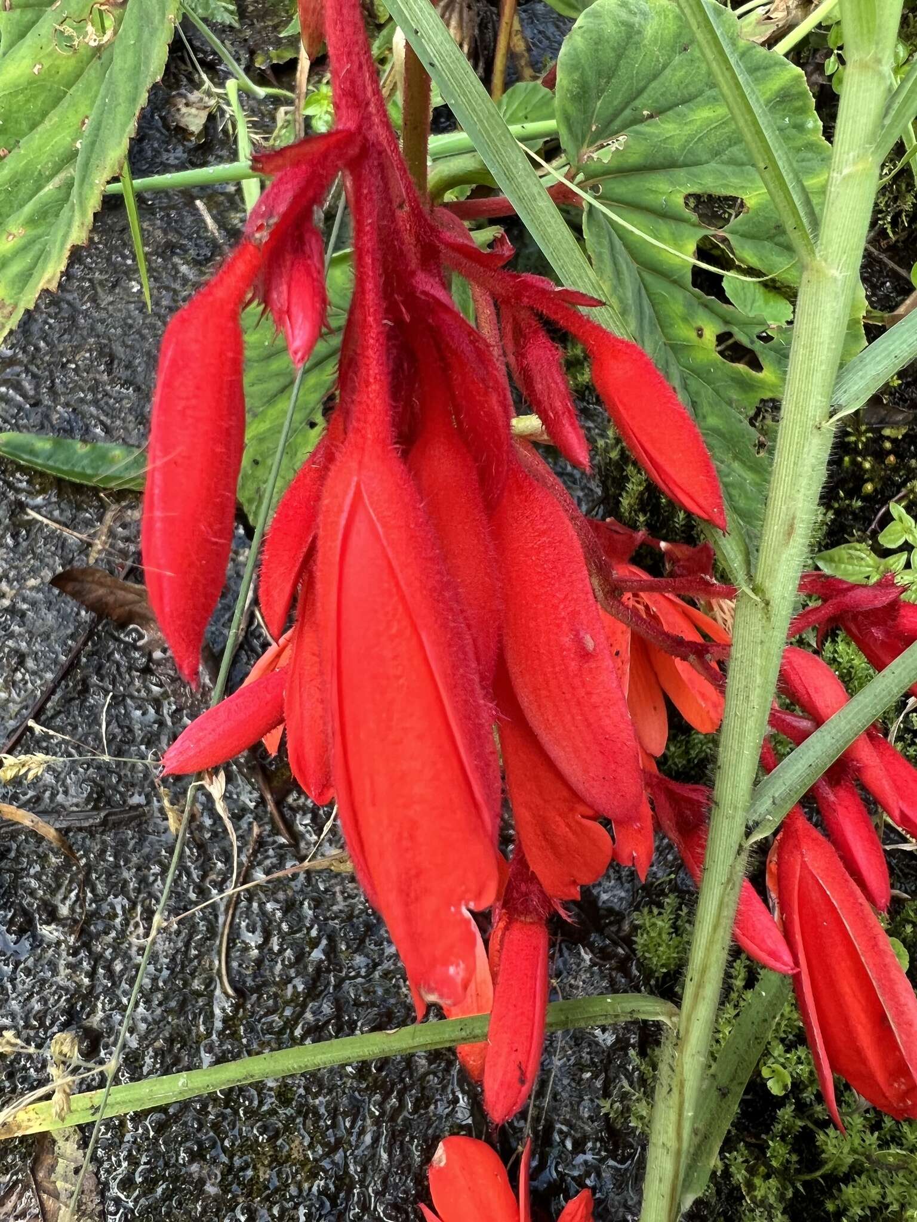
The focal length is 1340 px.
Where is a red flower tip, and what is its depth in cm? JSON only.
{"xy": [408, 720], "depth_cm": 12.8}
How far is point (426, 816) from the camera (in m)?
0.126
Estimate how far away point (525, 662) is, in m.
0.148
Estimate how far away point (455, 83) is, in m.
0.152
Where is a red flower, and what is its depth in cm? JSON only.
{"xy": [196, 457], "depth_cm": 13.0}
